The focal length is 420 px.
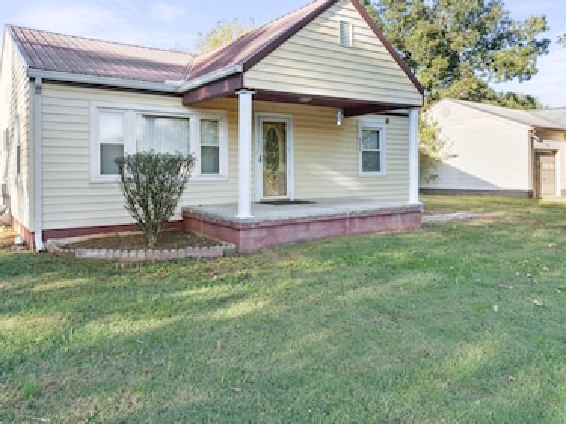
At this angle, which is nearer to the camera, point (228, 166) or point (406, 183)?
point (228, 166)

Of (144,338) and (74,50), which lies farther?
(74,50)

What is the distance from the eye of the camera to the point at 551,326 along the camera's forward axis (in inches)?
158

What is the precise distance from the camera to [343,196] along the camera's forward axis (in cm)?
1119

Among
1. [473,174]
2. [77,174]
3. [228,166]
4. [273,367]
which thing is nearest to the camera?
[273,367]

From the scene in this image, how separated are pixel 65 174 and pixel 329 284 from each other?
5364 mm

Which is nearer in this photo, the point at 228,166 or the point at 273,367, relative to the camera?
the point at 273,367

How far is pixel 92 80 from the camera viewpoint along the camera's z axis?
295 inches

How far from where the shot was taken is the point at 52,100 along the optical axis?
7.28 m

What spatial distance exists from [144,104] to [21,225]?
3.56 meters

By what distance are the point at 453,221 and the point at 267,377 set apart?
354 inches

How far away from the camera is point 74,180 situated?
25.2 ft

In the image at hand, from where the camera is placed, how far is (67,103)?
7446 mm

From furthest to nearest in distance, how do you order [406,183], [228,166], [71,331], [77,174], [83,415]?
[406,183], [228,166], [77,174], [71,331], [83,415]

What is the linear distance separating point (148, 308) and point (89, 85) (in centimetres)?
516

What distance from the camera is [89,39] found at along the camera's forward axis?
10019mm

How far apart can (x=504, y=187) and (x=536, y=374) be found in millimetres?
18862

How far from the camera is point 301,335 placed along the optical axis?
376 centimetres

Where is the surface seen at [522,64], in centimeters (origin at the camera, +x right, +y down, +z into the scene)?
(1544, -966, 2727)

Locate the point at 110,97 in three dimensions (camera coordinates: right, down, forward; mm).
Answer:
(-3359, -2241, 7880)

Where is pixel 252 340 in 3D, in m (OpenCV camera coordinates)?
(-0.27, 1.07, 3.65)

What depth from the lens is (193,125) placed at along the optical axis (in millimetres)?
8858

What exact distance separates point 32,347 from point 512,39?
33045 mm
